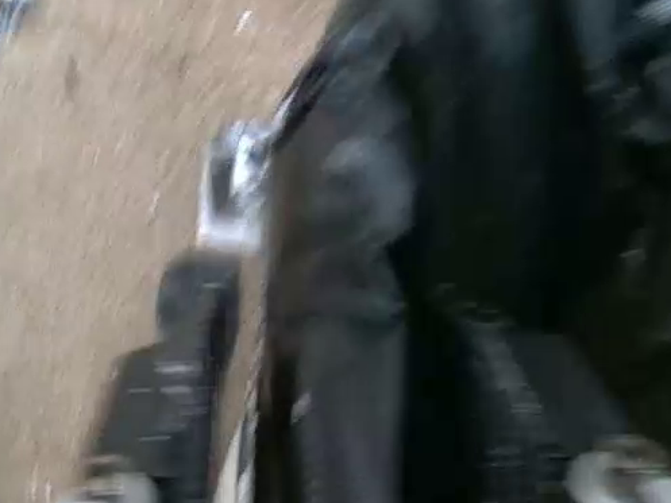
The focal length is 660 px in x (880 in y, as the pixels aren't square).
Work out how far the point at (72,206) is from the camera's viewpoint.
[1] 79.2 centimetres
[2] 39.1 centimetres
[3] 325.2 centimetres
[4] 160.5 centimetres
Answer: [2] 39.1 centimetres
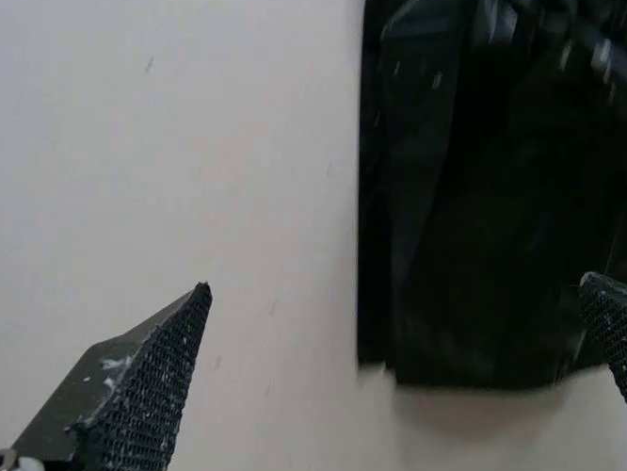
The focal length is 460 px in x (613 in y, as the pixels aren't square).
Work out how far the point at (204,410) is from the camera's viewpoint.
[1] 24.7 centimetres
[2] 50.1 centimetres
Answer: [2] 50.1 centimetres
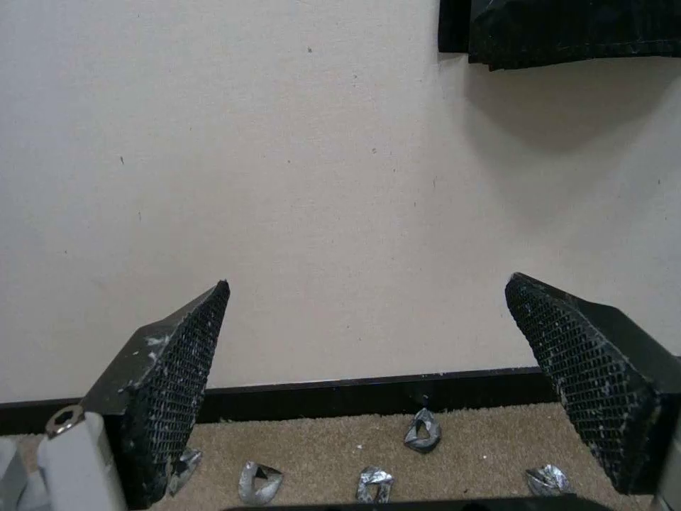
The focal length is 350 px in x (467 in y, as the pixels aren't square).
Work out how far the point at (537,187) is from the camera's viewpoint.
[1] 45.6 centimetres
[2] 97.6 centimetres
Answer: [1] 45.6 centimetres
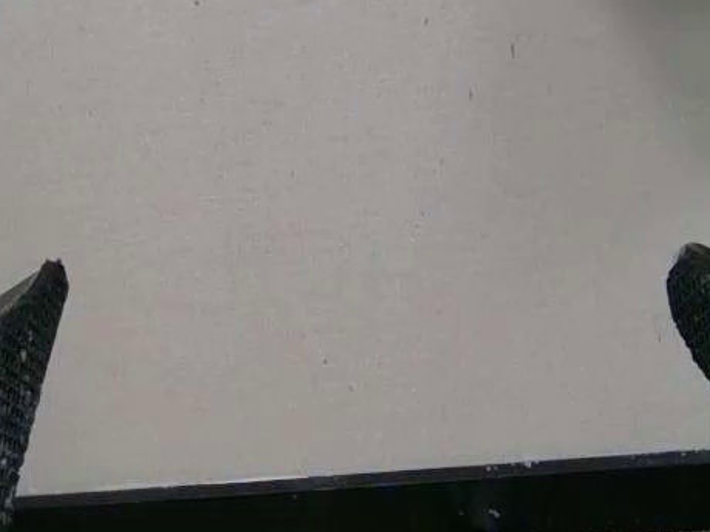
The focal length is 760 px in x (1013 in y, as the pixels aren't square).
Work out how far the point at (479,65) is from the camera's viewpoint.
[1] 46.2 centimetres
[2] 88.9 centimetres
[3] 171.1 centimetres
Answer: [1] 46.2 centimetres
